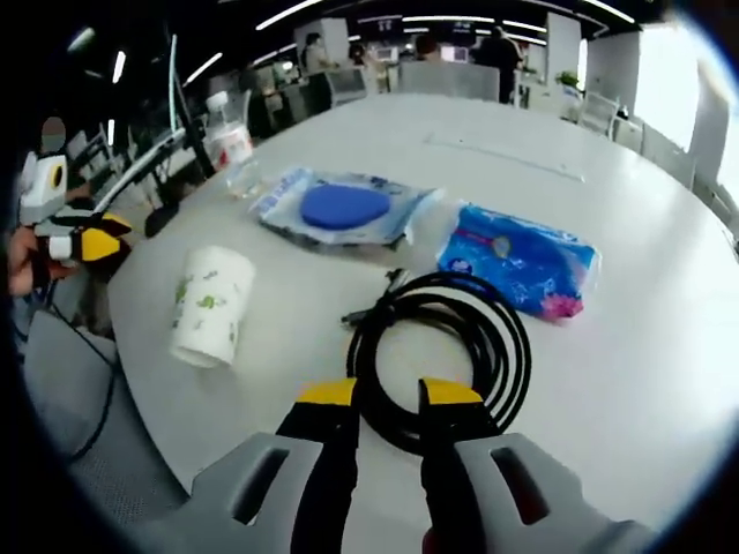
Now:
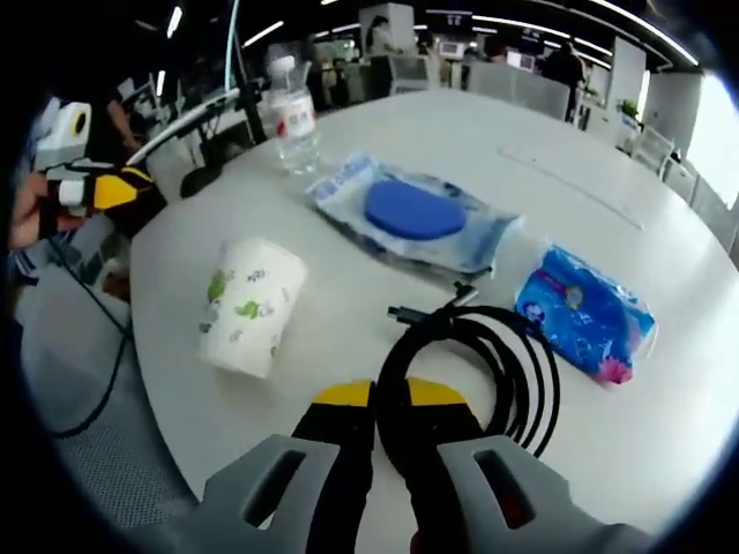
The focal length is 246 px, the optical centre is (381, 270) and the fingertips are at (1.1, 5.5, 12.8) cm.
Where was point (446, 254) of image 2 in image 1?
[371, 234]
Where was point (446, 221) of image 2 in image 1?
[372, 207]
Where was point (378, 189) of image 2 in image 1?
[311, 195]
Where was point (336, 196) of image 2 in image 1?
[277, 207]
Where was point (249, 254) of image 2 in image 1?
[204, 260]
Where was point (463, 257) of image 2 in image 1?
[386, 233]
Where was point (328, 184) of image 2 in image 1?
[269, 198]
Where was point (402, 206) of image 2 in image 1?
[333, 204]
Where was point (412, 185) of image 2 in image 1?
[342, 185]
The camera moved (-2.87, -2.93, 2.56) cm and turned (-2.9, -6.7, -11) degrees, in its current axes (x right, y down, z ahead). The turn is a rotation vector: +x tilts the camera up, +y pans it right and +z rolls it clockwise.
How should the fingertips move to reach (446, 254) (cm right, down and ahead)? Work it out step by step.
Match in image 1: (371, 234)
Lens distortion: small
Without the rotation = (371, 234) rotated by (2.9, 6.7, 11) degrees = (408, 223)
Parallax in x = 408 - 446 = -38 px
Pixels from centre = 408 - 381 = 27 px
Depth = (focal length * move right - pixels from centre * move ahead) / parallax = (246 * (-2.87) - 27 * 2.56) / (-38) = (-706.02 - 69.12) / (-38) = -775.14 / (-38) = 20.4 cm
Right of the camera = (x - centre x) * depth / focal length = (446 - 381) * 20.4 / 246 = 5.4 cm
Down from the camera = (y - centre y) * depth / focal length = (254 - 270) * 20.4 / 246 = -1.3 cm
From the fingertips = (right, down, depth) - fingertips = (5.4, -1.3, 20.4) - (1.1, 5.5, 12.8) = (4.3, -6.8, 7.6) cm
Between the fingers? no
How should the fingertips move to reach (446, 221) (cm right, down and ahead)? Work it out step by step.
Match in image 1: (372, 207)
Lens distortion: too large to triangulate
Depth: about 22.1 cm
Right of the camera: about 6.1 cm
Down from the camera: about -4.6 cm
From the fingertips = (right, down, depth) - fingertips = (6.1, -4.6, 22.1) - (1.1, 5.5, 12.8) = (5.0, -10.1, 9.3) cm
Between the fingers? no
